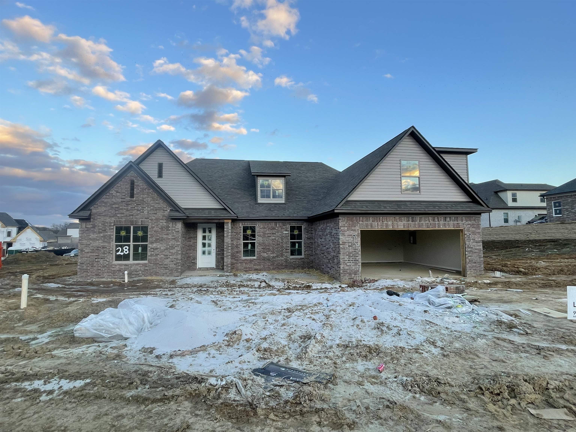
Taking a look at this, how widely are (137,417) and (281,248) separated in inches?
554

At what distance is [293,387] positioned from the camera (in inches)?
164

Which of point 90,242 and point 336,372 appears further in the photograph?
point 90,242

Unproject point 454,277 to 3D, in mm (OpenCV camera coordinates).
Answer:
(8044, 2950, 14508)

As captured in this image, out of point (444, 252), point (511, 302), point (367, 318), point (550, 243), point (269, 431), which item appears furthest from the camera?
point (550, 243)

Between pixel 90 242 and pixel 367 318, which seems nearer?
pixel 367 318

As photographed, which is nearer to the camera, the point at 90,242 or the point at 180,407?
the point at 180,407

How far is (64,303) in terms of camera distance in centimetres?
938

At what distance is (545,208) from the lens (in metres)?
37.6

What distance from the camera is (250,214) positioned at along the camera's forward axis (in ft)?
56.4

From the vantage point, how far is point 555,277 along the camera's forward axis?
13570 mm

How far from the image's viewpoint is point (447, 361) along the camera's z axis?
16.2ft

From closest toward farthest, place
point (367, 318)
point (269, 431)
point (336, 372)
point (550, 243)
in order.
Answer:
point (269, 431) → point (336, 372) → point (367, 318) → point (550, 243)

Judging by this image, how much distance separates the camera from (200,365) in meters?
4.86

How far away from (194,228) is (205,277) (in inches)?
151

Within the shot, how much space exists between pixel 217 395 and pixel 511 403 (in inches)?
145

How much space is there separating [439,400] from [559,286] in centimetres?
1162

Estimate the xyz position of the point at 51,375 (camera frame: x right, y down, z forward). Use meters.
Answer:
(-3.58, 2.42, 4.55)

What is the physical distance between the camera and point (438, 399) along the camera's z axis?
151 inches

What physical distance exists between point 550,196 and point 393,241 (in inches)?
862

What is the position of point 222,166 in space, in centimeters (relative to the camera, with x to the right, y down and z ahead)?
(-465, -352, 2141)

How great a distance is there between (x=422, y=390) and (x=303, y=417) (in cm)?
175

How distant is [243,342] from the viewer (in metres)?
5.80
